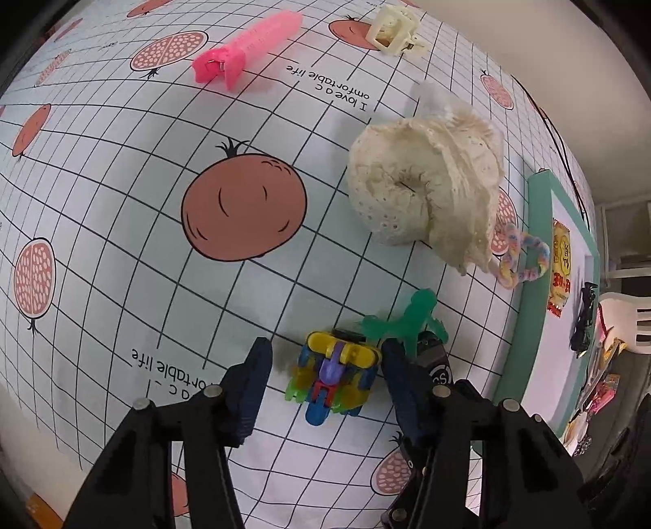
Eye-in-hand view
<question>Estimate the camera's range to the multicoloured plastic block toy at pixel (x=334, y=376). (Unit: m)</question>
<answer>0.111 m</answer>
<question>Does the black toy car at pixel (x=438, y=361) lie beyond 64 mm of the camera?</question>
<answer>Yes</answer>
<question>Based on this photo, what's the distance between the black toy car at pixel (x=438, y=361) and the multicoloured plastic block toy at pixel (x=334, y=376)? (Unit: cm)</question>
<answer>5.9 cm</answer>
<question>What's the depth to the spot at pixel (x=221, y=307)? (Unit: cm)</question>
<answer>12.2 cm</answer>
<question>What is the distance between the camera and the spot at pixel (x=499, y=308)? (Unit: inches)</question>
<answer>6.7 in</answer>
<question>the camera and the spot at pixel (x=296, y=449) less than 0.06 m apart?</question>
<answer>No</answer>
